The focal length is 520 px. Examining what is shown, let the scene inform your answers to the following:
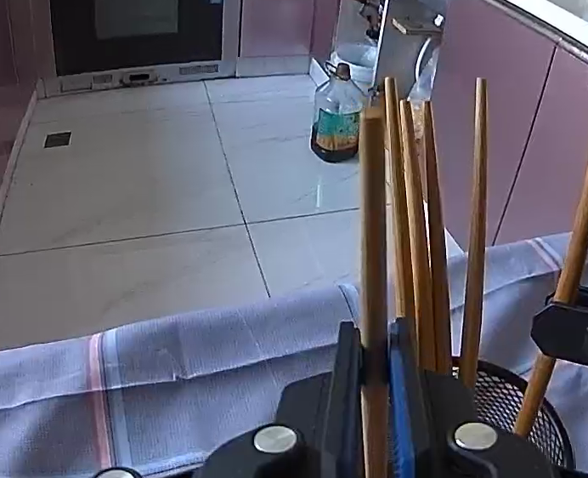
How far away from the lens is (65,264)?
4.540 feet

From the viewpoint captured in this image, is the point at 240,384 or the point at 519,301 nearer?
the point at 240,384

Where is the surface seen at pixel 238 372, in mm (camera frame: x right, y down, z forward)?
(-35, 80, 308)

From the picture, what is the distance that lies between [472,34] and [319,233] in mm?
723

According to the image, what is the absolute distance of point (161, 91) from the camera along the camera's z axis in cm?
221.1

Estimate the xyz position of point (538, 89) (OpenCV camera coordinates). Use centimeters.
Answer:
(48.4, -29.7, 93.4)

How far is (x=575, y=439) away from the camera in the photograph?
273 millimetres

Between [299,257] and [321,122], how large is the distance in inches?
21.74

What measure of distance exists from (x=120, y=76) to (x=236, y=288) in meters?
1.338

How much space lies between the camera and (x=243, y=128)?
1.995 meters

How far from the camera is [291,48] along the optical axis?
2.317 meters

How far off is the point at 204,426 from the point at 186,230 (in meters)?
1.287

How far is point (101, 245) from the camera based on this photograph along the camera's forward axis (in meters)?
1.458

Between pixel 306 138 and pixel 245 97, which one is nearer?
pixel 306 138

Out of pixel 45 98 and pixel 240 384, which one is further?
pixel 45 98

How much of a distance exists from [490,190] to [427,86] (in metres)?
0.521

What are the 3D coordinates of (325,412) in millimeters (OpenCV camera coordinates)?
(5, 32, 93)

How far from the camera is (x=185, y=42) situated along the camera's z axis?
217.6 cm

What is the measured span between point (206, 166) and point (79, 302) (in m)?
0.703

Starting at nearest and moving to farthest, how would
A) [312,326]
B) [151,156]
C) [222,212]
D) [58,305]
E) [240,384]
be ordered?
[240,384], [312,326], [58,305], [222,212], [151,156]

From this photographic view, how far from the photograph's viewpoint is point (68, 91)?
2.145 metres

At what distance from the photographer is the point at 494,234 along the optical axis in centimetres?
118.4

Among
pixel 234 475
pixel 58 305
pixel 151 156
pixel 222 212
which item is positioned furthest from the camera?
pixel 151 156
